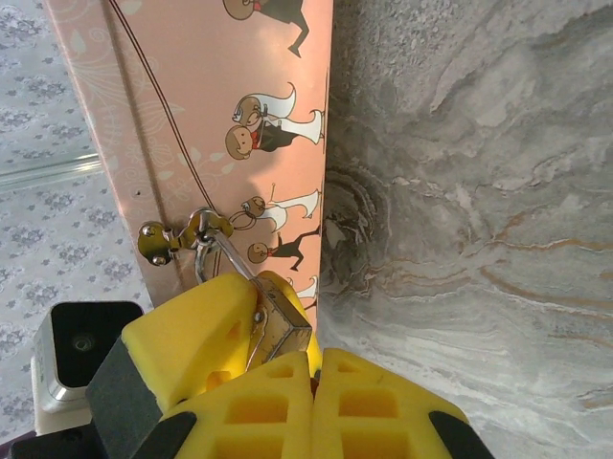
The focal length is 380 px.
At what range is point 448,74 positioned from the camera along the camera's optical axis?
0.402 ft

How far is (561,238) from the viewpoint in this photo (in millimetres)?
105

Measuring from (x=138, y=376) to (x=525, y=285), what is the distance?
120mm

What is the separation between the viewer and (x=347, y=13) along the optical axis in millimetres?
158

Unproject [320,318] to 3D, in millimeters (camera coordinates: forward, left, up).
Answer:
(290, -10, -69)

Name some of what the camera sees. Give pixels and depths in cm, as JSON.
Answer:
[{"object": "hasp", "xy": [158, 240], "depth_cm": 14.8}, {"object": "padlock", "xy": [283, 320], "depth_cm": 10.5}]

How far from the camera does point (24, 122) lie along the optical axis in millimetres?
626

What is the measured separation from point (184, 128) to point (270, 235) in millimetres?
62

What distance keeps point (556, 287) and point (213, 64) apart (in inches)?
5.20

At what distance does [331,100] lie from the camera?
188 millimetres

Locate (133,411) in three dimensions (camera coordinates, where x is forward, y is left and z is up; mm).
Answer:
(100, 47, -49)

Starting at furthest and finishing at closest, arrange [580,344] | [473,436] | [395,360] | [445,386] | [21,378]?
[21,378], [395,360], [445,386], [580,344], [473,436]

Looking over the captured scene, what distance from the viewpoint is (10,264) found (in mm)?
669

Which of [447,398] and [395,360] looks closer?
[447,398]

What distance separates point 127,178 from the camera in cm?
13.6

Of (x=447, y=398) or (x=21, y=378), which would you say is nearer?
(x=447, y=398)

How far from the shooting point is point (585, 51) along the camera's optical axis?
88 mm

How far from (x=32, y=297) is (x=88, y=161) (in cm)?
28.3
